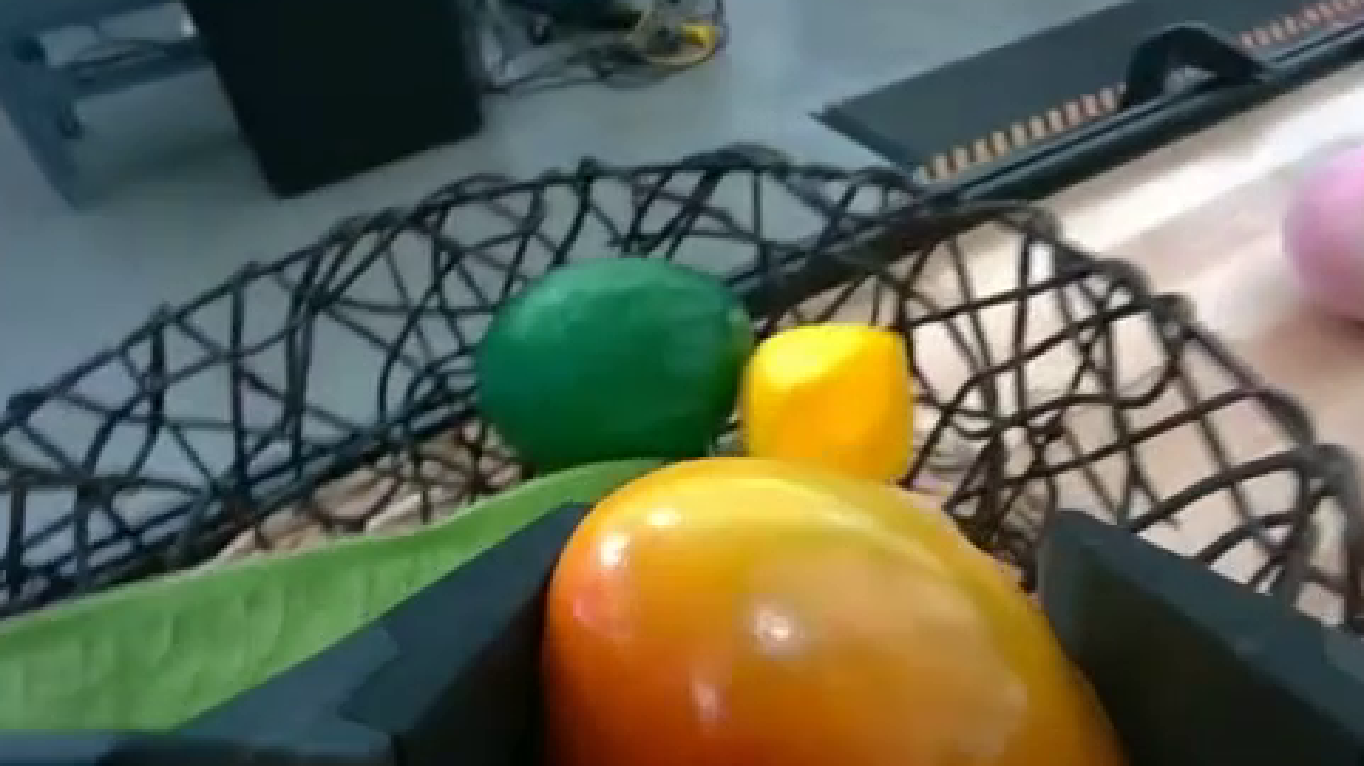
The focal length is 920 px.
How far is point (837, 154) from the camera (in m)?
2.324
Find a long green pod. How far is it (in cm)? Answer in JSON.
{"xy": [197, 619], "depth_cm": 18.0}
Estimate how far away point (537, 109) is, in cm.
272.1
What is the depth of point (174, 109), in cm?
274.4
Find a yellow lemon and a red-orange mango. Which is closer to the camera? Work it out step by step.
Yellow lemon: pixel (823, 398), depth ≈ 24.5 cm
Red-orange mango: pixel (801, 690), depth ≈ 7.3 cm
Comparison: 7.3 < 24.5
Answer: red-orange mango
